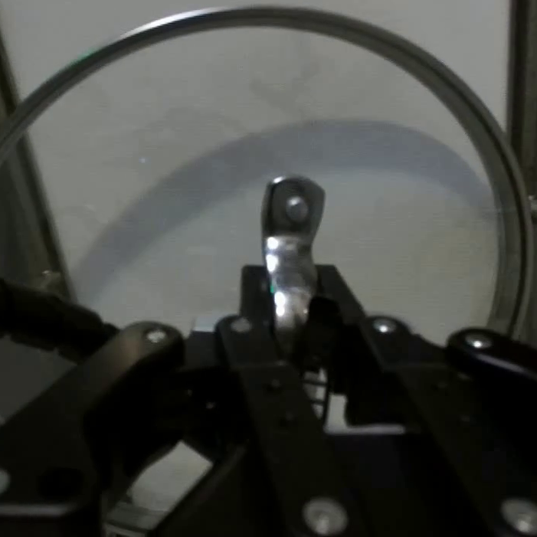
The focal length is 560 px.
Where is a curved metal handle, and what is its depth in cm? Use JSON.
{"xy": [295, 194], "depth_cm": 15.5}
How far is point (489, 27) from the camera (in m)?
0.187
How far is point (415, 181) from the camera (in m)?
0.207
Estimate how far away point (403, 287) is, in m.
0.223
